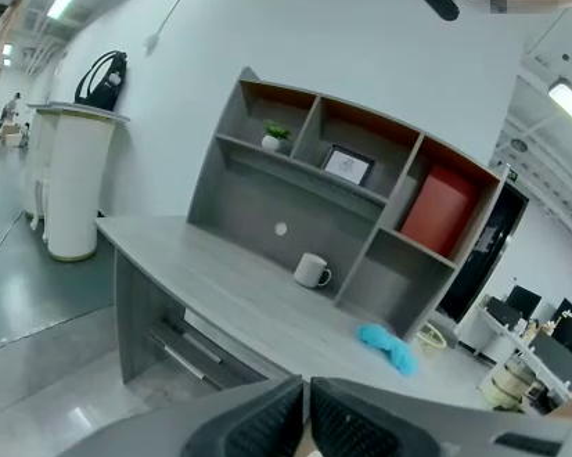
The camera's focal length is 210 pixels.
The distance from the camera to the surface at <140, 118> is 44.6 inches.
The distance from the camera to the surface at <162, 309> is 30.7 inches.
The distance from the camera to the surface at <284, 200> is 30.8 inches.
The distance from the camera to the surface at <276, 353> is 12.5 inches.
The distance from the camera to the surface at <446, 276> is 19.1 inches.
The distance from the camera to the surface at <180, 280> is 16.5 inches.
